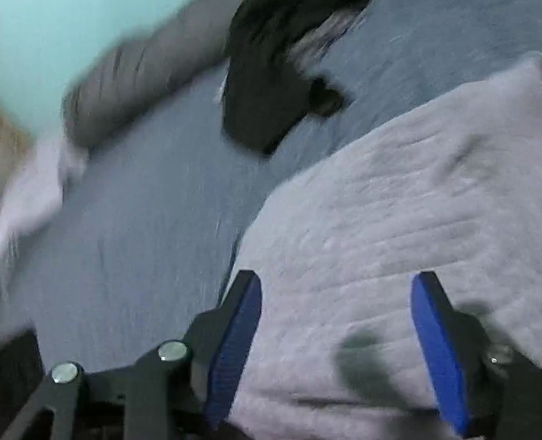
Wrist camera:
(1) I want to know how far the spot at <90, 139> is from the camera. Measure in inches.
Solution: Roughly 45.6 in.
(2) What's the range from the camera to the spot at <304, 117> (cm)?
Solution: Roughly 46.4 cm.
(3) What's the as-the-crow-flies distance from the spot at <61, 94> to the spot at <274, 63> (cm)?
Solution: Roughly 141.7 cm.
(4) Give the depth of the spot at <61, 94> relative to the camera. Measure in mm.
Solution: Roughly 1504 mm.
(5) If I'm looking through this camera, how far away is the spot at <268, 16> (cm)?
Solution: Roughly 68.4 cm.
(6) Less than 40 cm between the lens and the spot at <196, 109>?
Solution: Nope.
